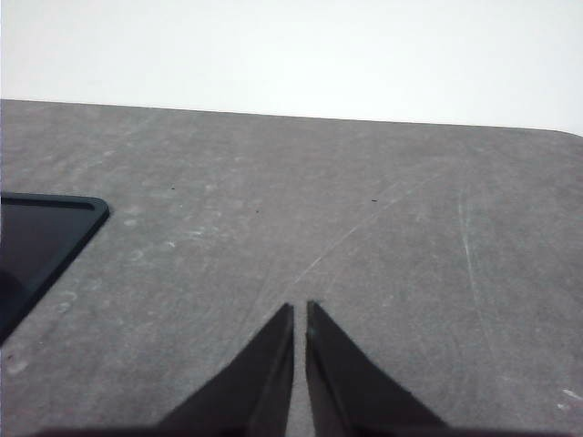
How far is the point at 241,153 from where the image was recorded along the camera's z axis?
56.2cm

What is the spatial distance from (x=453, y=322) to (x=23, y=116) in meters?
0.686

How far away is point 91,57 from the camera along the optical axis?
669 millimetres

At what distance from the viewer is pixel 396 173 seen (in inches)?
20.78

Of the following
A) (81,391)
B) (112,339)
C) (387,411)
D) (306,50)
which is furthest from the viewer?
(306,50)

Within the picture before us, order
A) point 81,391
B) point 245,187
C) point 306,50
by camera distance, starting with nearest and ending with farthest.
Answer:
point 81,391 < point 245,187 < point 306,50

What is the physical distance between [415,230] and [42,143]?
0.499 m

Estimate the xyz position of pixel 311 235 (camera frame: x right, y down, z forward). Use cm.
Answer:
(1.2, 1.7, 39.6)

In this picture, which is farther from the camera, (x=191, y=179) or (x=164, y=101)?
(x=164, y=101)

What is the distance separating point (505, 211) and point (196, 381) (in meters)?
0.366

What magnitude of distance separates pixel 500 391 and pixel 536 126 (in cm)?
57.0

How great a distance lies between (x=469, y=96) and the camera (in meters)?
0.668

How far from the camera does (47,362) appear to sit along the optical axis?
0.258 metres

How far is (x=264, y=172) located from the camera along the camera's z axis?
51.3 cm

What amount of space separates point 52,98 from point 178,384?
2.139ft

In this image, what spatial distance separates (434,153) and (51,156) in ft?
1.686

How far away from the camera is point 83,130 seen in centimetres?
60.7

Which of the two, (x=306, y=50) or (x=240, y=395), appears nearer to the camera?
(x=240, y=395)

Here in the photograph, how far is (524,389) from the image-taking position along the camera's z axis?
0.257 meters

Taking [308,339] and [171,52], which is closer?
[308,339]

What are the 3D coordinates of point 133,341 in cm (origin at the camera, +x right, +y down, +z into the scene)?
(-11.0, 8.3, 27.6)

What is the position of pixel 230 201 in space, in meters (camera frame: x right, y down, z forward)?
(-0.075, -0.017, 0.444)

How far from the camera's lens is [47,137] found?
1.889 ft
